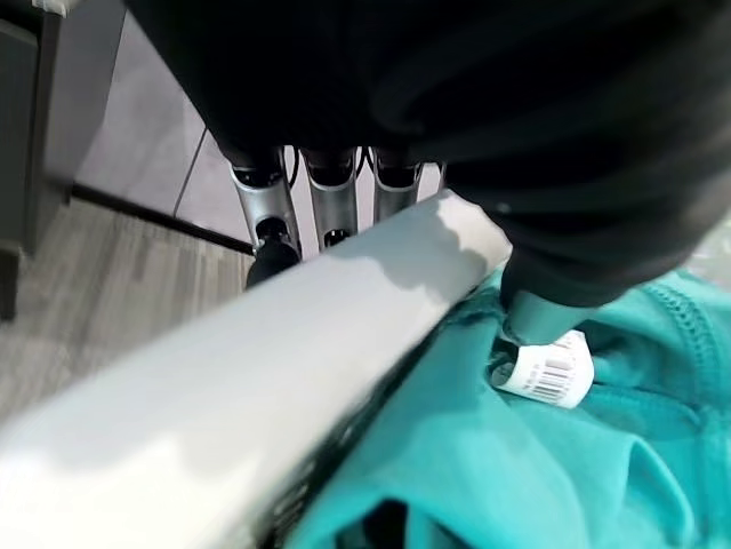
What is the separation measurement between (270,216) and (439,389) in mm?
83

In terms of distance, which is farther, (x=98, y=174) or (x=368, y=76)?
(x=98, y=174)

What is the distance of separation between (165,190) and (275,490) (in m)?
1.064

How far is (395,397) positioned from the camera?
0.294 feet

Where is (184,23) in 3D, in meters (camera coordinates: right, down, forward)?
(-0.030, -0.043, 0.056)

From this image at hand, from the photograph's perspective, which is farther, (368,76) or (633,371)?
(633,371)

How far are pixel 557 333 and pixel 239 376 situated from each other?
0.081 metres

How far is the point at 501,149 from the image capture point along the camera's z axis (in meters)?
0.057

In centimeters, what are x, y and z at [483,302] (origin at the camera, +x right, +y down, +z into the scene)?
(3.4, 0.2, 10.9)

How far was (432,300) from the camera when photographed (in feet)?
0.337

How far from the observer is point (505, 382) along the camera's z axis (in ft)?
0.366

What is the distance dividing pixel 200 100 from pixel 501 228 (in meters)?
0.067

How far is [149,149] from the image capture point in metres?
0.849

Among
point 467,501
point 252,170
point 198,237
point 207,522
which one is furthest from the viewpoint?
point 198,237

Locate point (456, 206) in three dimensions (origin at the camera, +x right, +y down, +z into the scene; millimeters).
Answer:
(28, -30, 122)

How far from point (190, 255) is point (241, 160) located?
3.194ft

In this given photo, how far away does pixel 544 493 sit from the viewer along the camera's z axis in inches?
3.49

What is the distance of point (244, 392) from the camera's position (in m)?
0.069

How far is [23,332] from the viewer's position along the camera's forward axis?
64.8 cm

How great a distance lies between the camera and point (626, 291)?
0.075m

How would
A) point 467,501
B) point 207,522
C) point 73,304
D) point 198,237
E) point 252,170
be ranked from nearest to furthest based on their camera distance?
point 207,522 → point 467,501 → point 252,170 → point 73,304 → point 198,237

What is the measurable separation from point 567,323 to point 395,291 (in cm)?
4.5

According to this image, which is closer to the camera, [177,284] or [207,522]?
[207,522]
